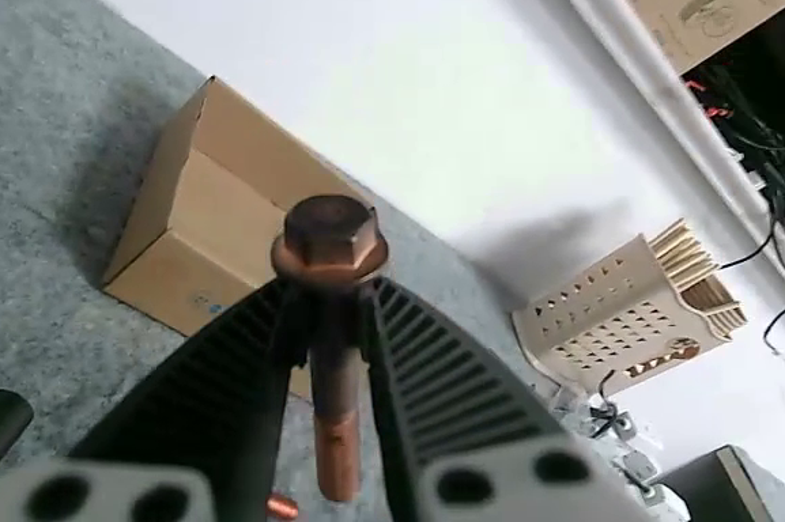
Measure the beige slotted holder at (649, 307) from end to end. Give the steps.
Actual span ≈ 21.0 cm
Opposite edges: (540, 370), (714, 271)
Apparent span = sqrt((714 - 540)^2 + (370 - 271)^2) = 200 px
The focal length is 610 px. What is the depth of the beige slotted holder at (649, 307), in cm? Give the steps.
Distance = focal length * actual span / apparent span = 610 * 21.0 / 200 = 64.0 cm
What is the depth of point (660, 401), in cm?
83.1
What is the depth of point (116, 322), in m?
0.28
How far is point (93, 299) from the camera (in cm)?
27.9
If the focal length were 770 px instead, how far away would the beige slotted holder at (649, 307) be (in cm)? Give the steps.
Distance = focal length * actual span / apparent span = 770 * 21.0 / 200 = 80.8 cm
